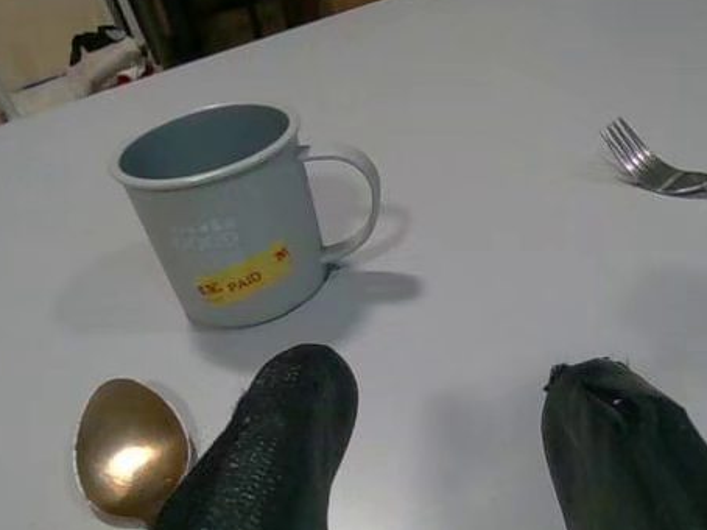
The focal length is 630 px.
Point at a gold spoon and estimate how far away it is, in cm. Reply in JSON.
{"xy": [131, 448], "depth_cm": 22.8}
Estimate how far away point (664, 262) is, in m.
0.278
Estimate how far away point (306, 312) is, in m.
0.289
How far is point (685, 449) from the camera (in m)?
0.068
